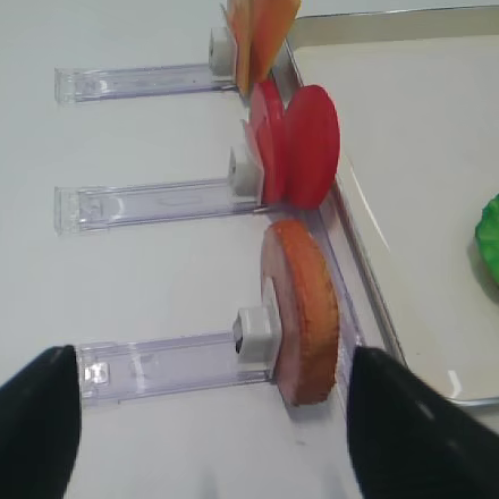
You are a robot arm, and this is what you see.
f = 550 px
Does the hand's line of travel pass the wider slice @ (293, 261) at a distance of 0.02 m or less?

nope

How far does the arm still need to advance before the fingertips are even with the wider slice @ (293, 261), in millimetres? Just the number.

138

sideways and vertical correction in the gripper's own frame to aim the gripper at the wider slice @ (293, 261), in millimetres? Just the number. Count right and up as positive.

[40, -36]

